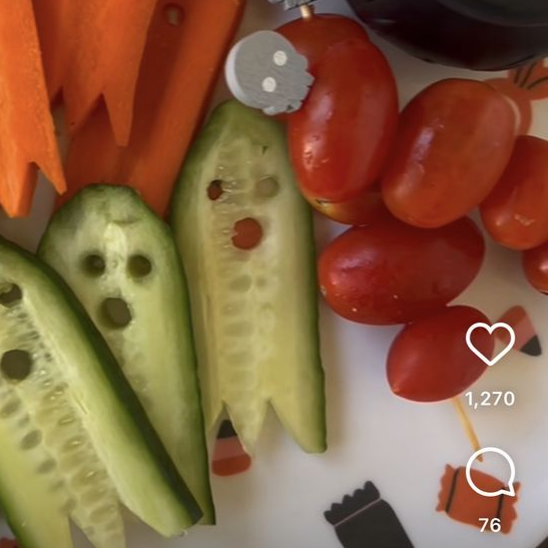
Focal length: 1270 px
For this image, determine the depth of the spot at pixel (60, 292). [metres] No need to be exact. about 0.23 metres
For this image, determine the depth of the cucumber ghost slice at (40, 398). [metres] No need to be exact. about 0.23 metres
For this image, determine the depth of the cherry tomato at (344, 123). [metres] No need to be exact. about 0.23 metres
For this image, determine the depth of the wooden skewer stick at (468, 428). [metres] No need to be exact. about 0.25 metres
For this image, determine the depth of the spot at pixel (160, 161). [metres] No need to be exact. about 0.24 metres
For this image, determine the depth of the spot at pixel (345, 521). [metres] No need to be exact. about 0.24 metres
